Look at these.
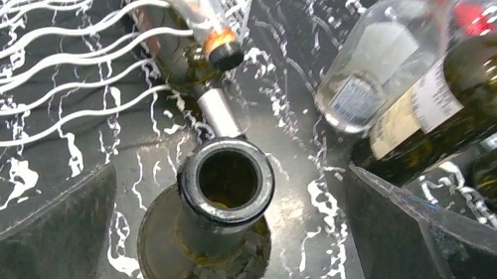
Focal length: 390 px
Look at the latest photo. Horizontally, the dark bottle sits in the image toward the right.
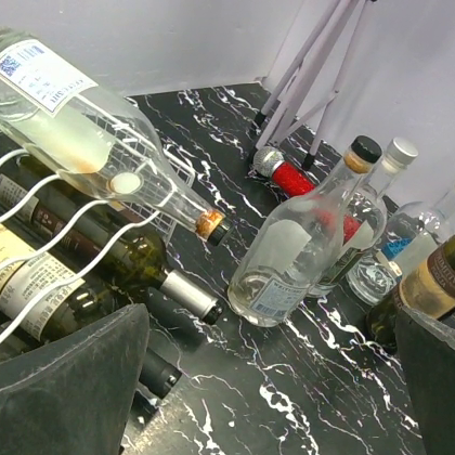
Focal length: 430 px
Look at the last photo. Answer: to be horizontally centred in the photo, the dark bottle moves right.
